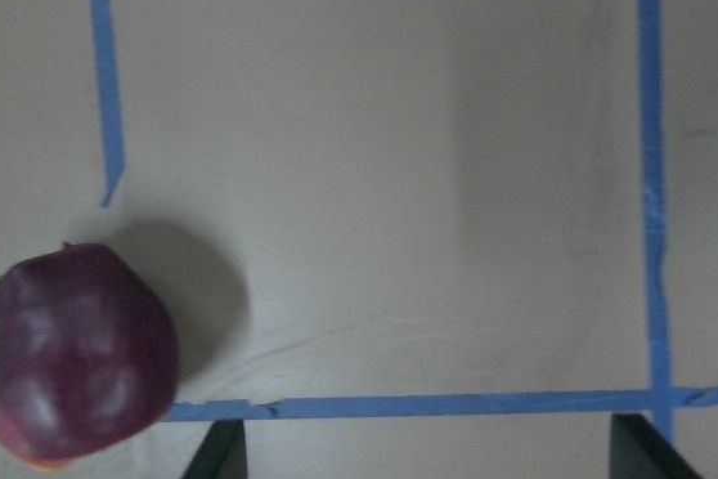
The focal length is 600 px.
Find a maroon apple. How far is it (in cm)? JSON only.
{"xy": [75, 356], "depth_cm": 22.5}
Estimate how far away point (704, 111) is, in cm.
25.1
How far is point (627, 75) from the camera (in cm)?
25.1
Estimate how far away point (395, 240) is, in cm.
26.3
